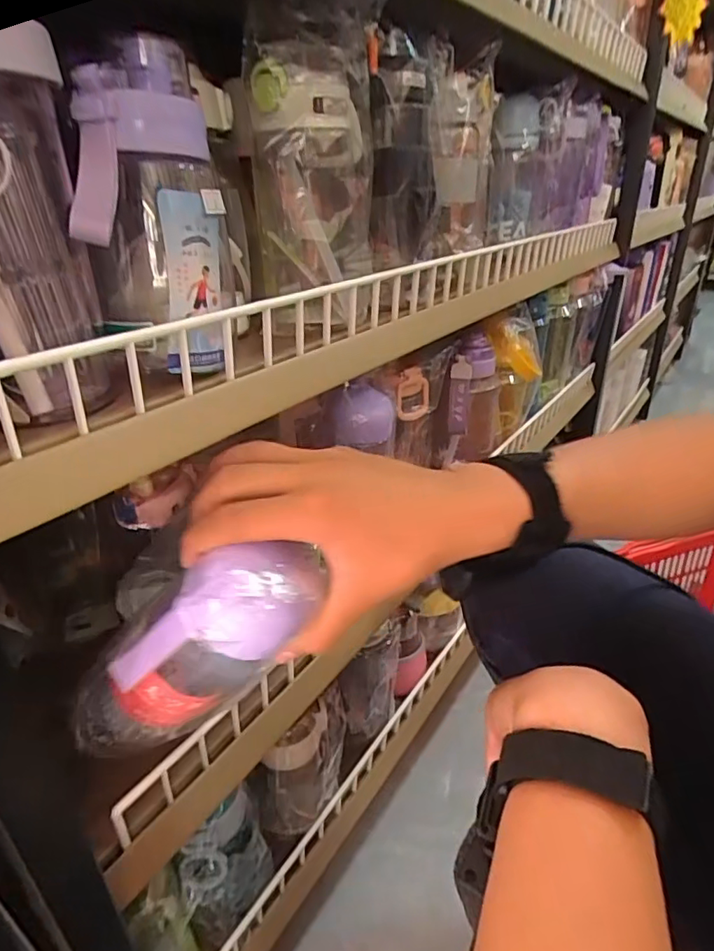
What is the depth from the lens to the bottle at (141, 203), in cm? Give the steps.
Edge pixels: (146, 34), (195, 374)
Real span parallel to the image plane ≈ 18.4 cm
Span in pixels = √((195 − 146)² + (374 − 34)²) = 344 px
Focal length ≈ 550 px
Distance = focal length × real span ÷ span in pixels = 550 × 18.4 ÷ 344 = 29.4 cm
